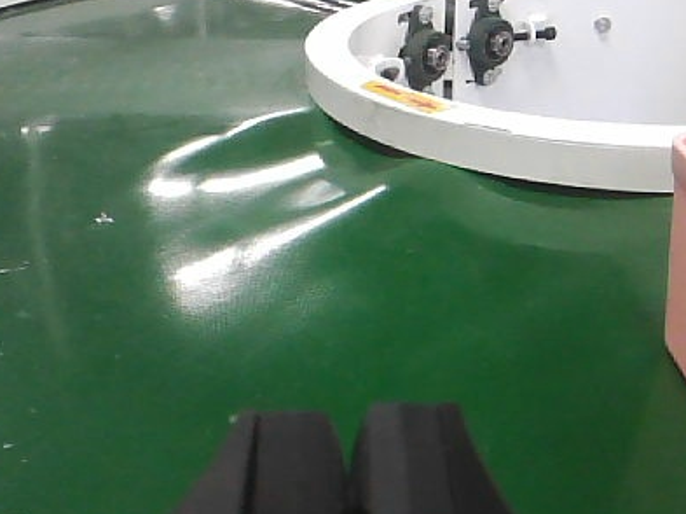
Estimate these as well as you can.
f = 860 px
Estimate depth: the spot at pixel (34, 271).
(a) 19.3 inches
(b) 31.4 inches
a
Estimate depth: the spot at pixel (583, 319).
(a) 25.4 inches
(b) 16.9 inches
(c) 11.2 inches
b
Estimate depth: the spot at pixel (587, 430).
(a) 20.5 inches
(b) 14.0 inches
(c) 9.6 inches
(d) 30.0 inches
b
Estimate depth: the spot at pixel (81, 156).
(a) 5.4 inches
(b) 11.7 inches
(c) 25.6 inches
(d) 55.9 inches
c
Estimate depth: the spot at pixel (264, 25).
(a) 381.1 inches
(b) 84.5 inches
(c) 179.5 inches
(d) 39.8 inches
d
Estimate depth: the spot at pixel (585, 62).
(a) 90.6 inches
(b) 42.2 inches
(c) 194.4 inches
b
